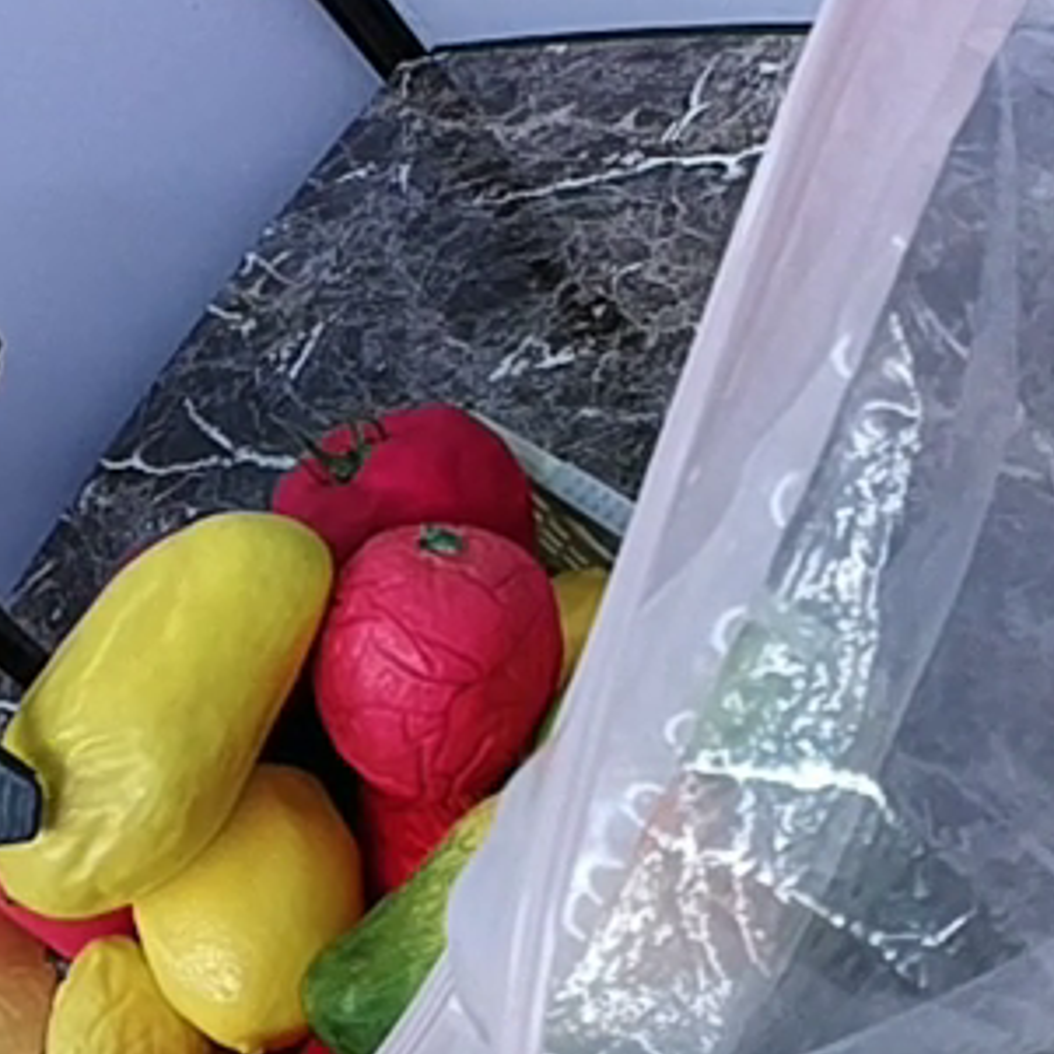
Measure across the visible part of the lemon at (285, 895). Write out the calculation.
Actual span: about 6.7 cm
Opposite edges: (180, 1014), (346, 828)
Span in the image = sqrt((346 - 180)^2 + (1014 - 828)^2) = 249 px
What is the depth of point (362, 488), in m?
0.340
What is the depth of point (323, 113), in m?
0.783
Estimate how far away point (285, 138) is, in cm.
76.8
